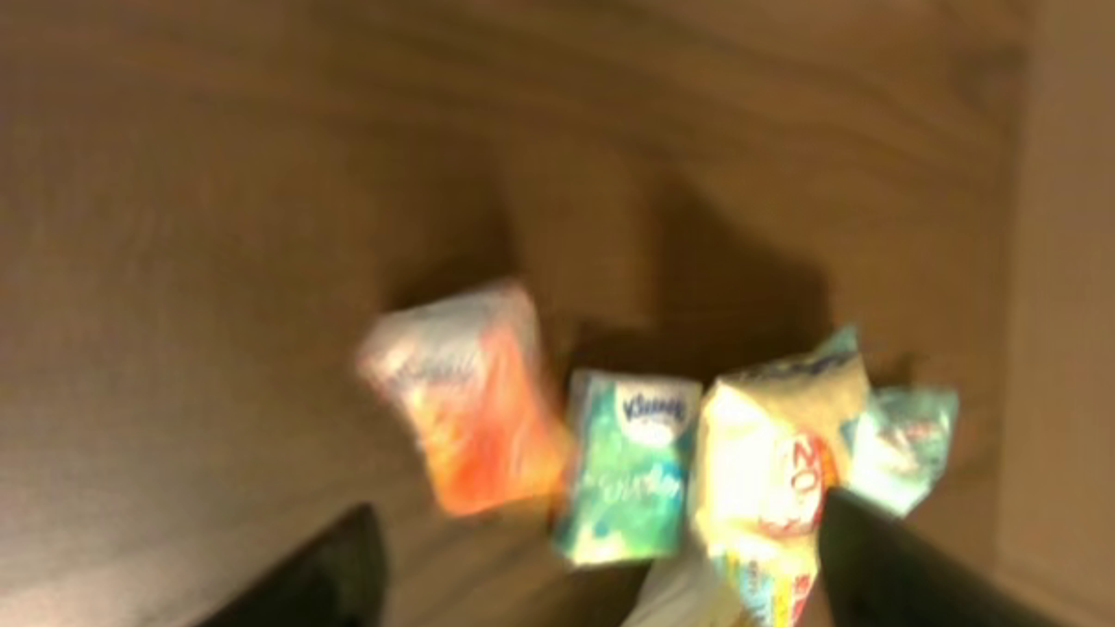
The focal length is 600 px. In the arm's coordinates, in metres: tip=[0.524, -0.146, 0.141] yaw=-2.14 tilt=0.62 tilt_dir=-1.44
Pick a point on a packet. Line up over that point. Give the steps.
Packet: pixel (450, 359)
Going straight down, the gripper lands at: (423, 420)
Offset right in the image: about 0.007 m
Offset up in the image: about 0.020 m
Image right, in the arm's axes = (cos(yaw), sin(yaw)) = (cos(-2.14), sin(-2.14)) = (-0.539, -0.842)
Image up, in the arm's axes = (-sin(yaw), cos(yaw)) = (0.842, -0.539)
Move = offset right * image right + offset up * image up = 0.007 * (-0.539, -0.842) + 0.020 * (0.842, -0.539) = (0.013, -0.017) m
Target = tip + move = (0.524, -0.146) + (0.013, -0.017) = (0.537, -0.163) m
Distance to move = sqrt(0.013^2 + (-0.017)^2) = 0.021 m
Already lined up (within 0.02 m)? 0.021 >= 0.02, so no
